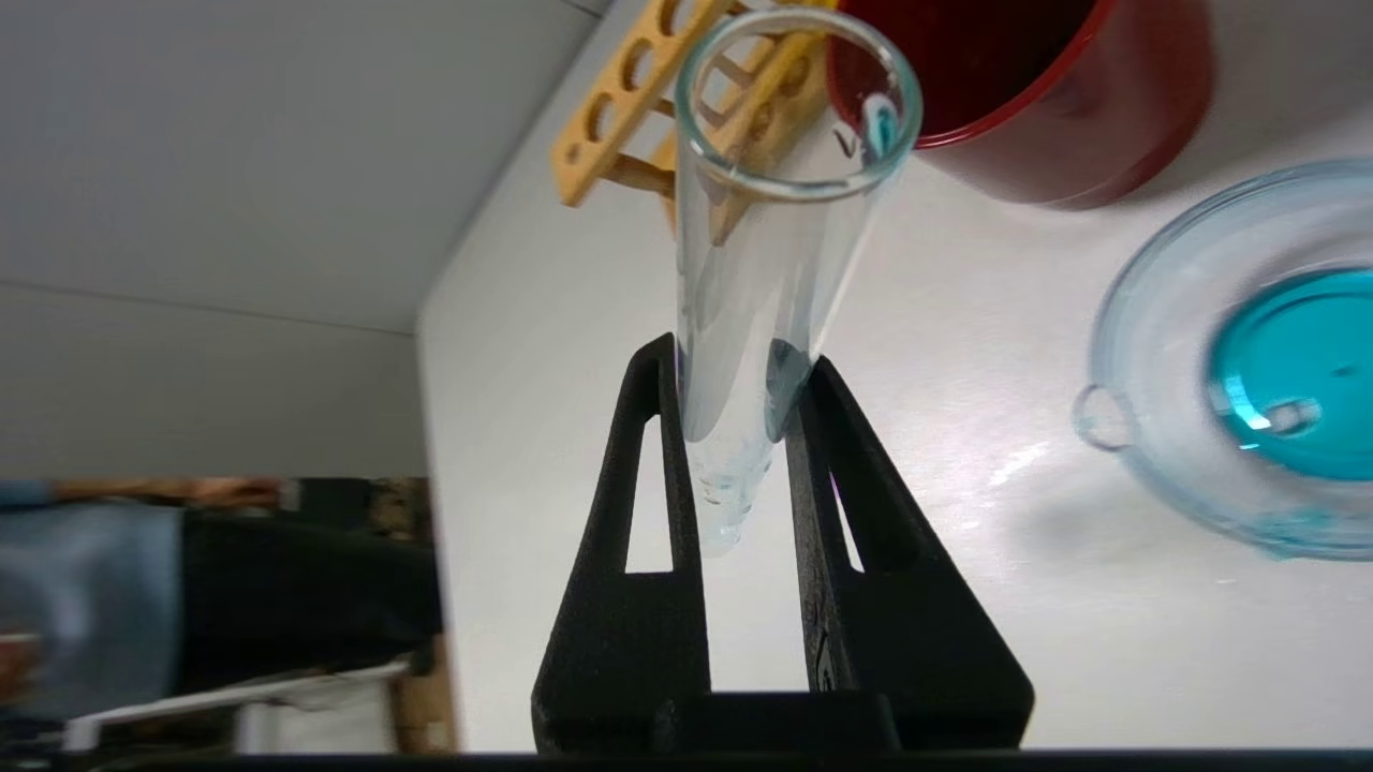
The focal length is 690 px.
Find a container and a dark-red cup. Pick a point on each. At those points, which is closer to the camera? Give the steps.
Container: at (1136, 321), depth: about 21.7 cm
Dark-red cup: at (1029, 97), depth: about 16.0 cm
Depths: 16.0 < 21.7
Answer: dark-red cup
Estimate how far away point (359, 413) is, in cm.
86.4
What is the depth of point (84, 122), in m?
0.455
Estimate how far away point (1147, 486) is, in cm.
21.1
